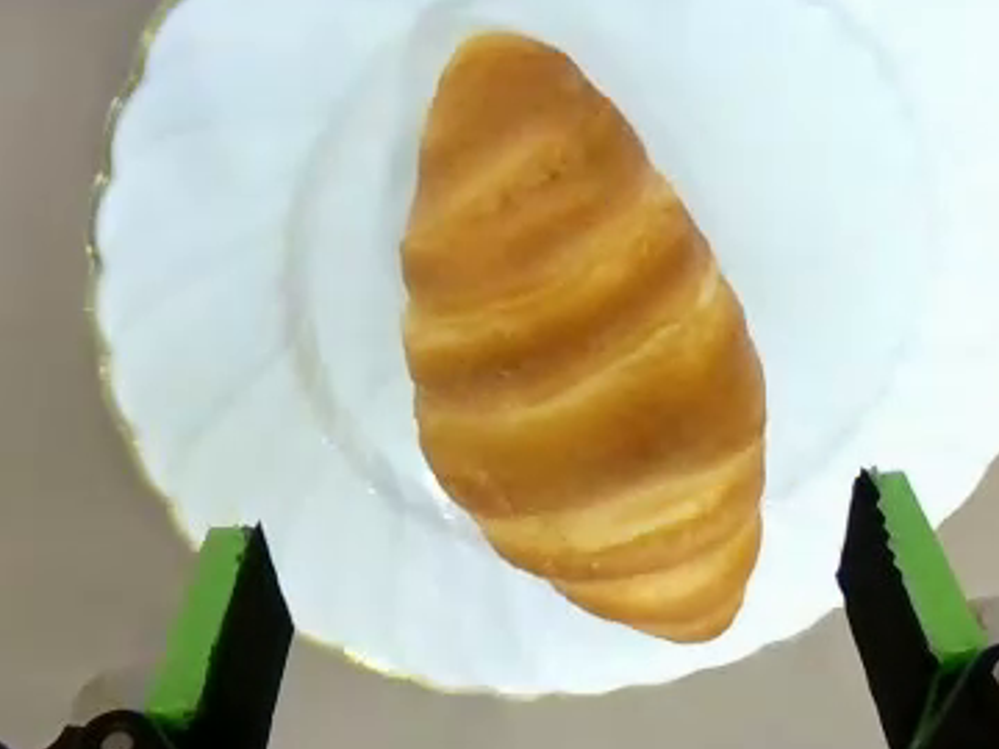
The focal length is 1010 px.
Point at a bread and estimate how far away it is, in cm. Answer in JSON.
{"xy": [592, 403], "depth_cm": 17.5}
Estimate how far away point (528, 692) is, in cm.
24.4
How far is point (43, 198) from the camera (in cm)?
19.6
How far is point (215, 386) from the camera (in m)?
0.204
